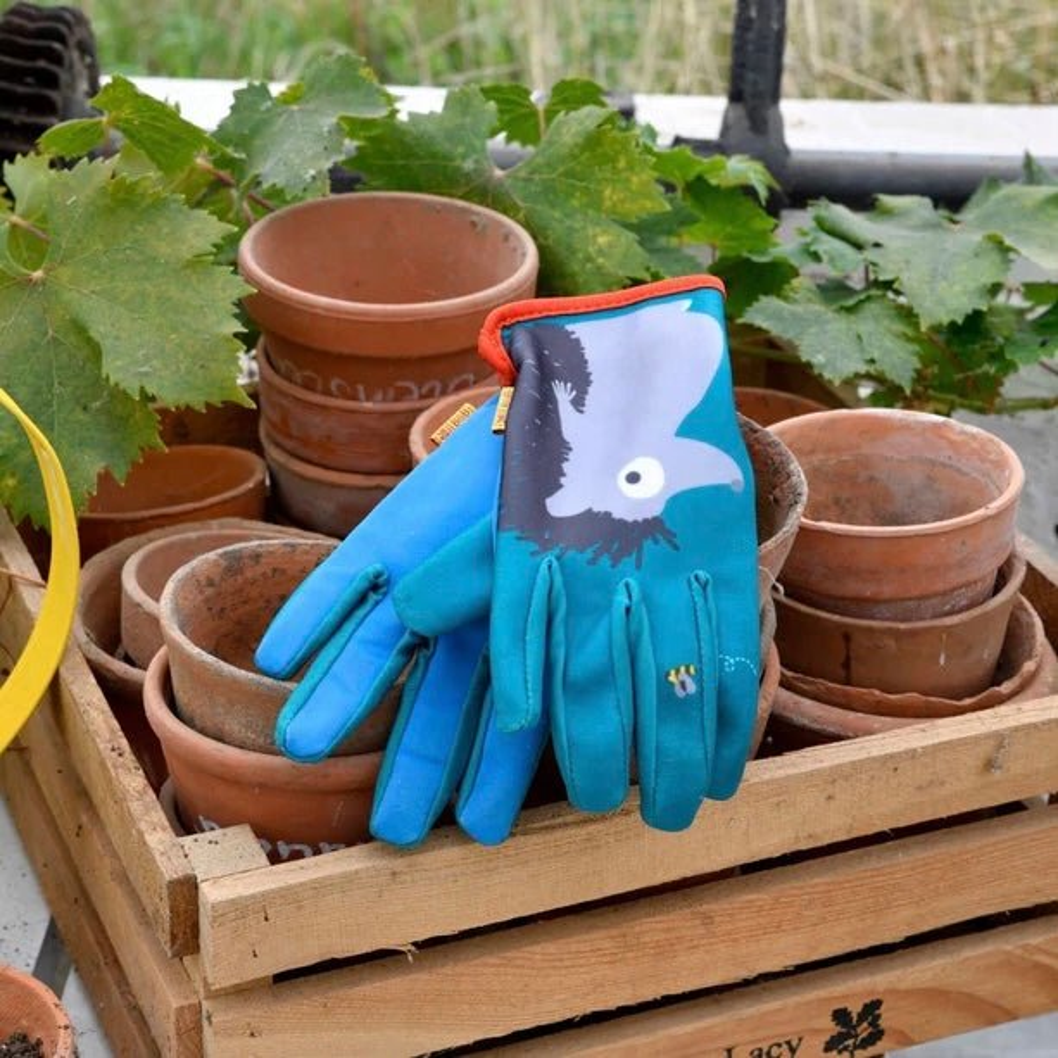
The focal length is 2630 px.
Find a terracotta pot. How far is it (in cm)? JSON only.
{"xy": [384, 292], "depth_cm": 138.9}
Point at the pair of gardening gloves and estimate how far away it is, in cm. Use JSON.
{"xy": [553, 582], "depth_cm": 101.0}
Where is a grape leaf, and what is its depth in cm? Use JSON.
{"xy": [532, 190], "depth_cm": 137.0}
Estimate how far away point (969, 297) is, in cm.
134.7
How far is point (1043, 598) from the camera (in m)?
1.280
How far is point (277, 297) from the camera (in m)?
1.263
